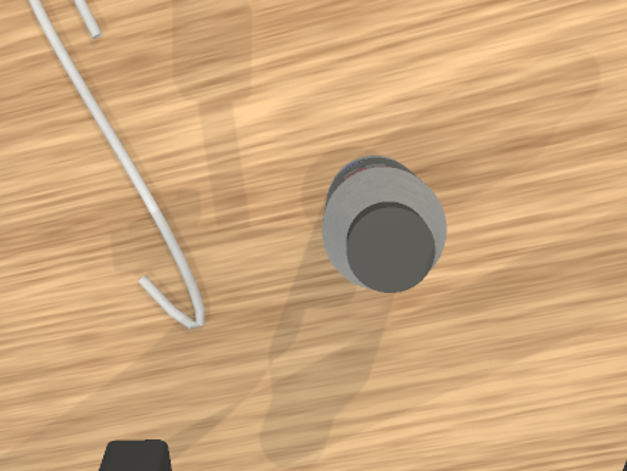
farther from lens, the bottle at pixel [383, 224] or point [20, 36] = point [20, 36]
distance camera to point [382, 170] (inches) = 9
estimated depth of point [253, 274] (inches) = 12
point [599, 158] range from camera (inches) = 12
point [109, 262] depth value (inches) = 13
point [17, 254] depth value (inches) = 13
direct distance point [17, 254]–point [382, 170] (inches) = 8
